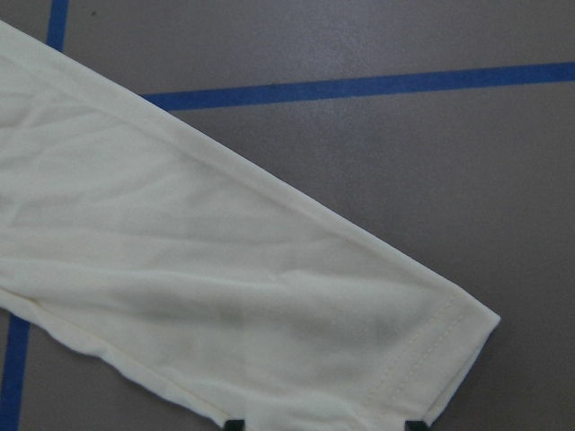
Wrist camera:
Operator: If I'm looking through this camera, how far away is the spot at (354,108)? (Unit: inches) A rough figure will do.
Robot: 8 inches
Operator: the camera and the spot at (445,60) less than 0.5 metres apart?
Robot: yes
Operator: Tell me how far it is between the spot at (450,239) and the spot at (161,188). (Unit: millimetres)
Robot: 135 millimetres
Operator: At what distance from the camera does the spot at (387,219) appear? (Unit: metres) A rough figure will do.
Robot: 0.19 metres
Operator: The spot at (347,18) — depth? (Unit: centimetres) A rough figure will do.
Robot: 21 centimetres
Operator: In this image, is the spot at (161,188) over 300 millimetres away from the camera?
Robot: no
